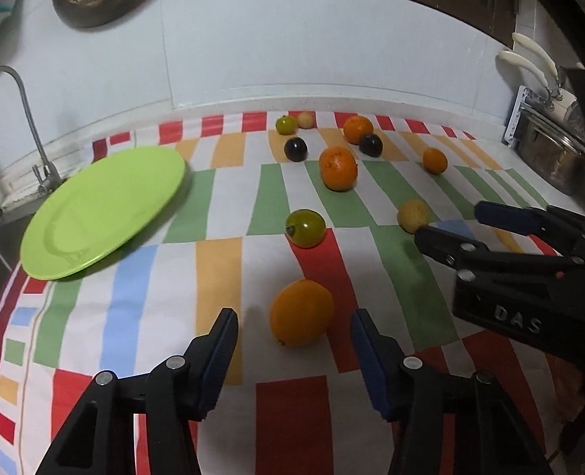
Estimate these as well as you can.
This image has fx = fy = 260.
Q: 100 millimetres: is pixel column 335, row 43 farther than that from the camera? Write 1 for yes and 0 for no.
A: 1
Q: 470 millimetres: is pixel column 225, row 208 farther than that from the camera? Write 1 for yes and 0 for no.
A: 0
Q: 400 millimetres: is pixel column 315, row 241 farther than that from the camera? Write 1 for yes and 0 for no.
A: 0
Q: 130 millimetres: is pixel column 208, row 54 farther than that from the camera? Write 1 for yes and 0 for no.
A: 1
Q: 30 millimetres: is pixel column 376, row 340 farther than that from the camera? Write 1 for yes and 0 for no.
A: 1
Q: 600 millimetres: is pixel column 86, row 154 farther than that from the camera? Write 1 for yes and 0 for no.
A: 0
